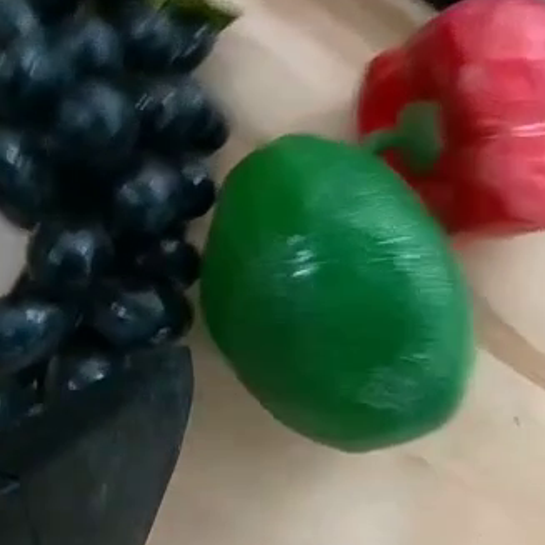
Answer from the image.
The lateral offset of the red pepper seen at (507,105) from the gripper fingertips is 3.6 centimetres to the right.
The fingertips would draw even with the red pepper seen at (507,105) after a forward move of 6.2 centimetres.
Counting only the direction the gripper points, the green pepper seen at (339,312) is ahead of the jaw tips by 1.7 centimetres.
